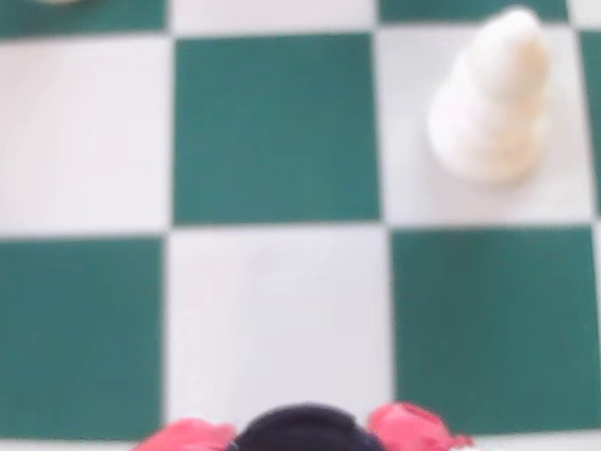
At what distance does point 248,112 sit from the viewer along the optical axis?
0.198m

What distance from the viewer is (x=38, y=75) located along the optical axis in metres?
0.201

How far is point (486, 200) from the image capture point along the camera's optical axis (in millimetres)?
194

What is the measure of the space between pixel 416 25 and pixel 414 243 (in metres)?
0.040

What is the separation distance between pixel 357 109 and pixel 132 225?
44 millimetres

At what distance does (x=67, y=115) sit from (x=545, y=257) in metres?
0.087

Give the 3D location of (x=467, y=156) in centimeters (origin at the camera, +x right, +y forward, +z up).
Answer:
(2.8, 19.1, 1.2)

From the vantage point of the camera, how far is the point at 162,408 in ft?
0.614

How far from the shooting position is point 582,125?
0.196 m

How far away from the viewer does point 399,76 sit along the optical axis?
0.654 feet

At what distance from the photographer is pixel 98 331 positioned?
0.624 ft

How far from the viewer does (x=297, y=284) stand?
0.627 feet

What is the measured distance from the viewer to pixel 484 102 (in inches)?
6.86

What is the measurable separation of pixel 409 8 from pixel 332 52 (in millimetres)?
16

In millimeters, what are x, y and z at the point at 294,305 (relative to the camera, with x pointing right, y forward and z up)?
(-1, 190, -13)

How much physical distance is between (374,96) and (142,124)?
0.041 m

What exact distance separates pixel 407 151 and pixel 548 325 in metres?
0.039

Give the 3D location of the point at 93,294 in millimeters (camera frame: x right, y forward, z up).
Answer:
(-35, 192, -12)
